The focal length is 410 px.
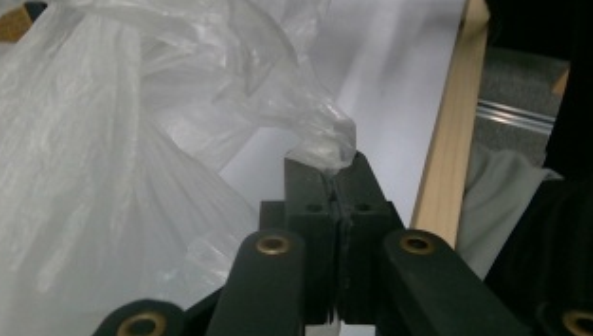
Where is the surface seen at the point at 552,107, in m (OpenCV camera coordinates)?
(0.936, -0.224, 1.524)

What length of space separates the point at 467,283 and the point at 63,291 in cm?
18.2

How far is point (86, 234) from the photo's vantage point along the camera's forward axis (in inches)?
7.64

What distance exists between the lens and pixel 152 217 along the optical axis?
0.644 feet

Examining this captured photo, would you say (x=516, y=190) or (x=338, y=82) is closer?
(x=338, y=82)

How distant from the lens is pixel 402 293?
6.3 centimetres

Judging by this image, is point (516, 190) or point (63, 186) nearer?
point (63, 186)

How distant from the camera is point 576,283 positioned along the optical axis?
264 millimetres

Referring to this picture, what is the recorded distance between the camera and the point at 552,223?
30.7 cm

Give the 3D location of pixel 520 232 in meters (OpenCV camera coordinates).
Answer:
(0.169, 0.048, 0.318)

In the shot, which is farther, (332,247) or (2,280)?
(2,280)

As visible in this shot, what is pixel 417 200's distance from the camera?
238 mm

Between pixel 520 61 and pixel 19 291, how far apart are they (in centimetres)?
191.0

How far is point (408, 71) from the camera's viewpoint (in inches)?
11.92

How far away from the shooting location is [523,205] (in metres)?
0.342

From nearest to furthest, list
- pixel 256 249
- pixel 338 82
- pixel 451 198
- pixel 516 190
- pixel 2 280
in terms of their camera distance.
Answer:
pixel 256 249 < pixel 2 280 < pixel 451 198 < pixel 338 82 < pixel 516 190

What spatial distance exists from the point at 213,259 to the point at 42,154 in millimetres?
111

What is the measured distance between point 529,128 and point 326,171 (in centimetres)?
155.9

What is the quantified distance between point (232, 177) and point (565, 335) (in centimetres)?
18.6

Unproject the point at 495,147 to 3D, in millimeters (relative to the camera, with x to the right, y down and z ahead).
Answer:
(648, -69, 1360)

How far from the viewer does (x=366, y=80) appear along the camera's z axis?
0.959ft

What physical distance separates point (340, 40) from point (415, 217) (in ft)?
0.525

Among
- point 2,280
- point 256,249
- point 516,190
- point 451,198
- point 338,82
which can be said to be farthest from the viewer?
point 516,190
